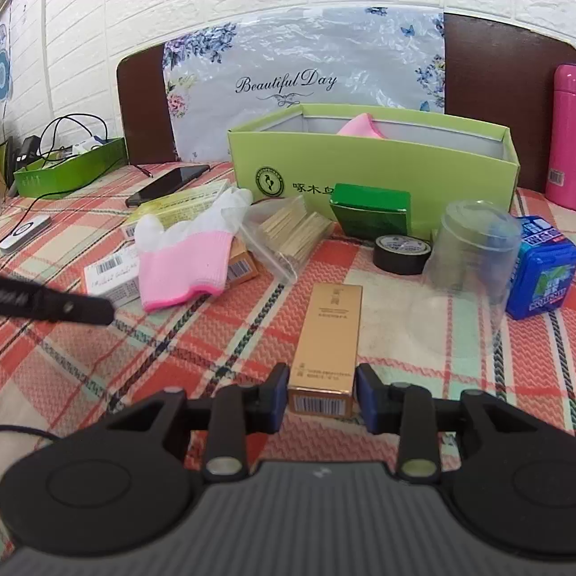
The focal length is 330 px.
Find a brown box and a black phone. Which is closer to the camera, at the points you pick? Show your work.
Brown box: at (326, 354), depth ≈ 13.8 cm
Black phone: at (177, 178), depth ≈ 45.0 cm
Comparison: 13.8 < 45.0
Closer: brown box
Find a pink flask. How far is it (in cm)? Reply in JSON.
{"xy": [574, 174], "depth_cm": 31.9}
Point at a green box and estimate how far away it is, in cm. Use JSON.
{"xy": [440, 158], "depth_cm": 23.3}
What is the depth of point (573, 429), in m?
0.133
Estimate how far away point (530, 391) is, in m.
0.158
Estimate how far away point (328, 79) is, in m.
0.417
